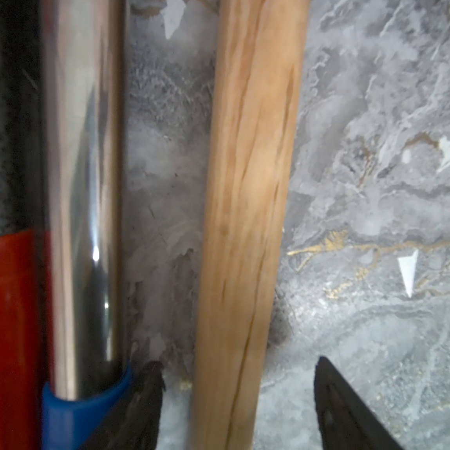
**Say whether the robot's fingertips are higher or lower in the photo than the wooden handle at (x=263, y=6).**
Lower.

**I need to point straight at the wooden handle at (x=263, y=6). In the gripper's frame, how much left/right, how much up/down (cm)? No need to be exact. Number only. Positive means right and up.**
1, 10

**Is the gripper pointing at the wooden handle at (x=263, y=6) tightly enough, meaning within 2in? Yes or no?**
No.

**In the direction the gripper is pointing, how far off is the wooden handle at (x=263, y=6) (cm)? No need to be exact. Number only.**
2

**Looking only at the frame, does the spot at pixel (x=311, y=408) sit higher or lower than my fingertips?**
Lower.

